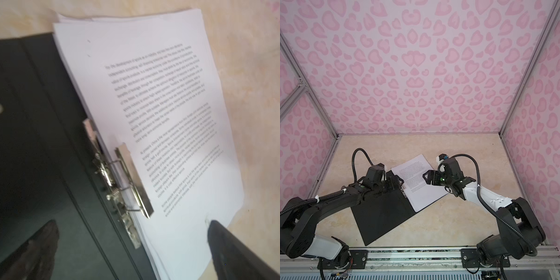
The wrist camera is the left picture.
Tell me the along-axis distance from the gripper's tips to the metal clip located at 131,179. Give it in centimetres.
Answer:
Roughly 4.9 centimetres ahead of the tips.
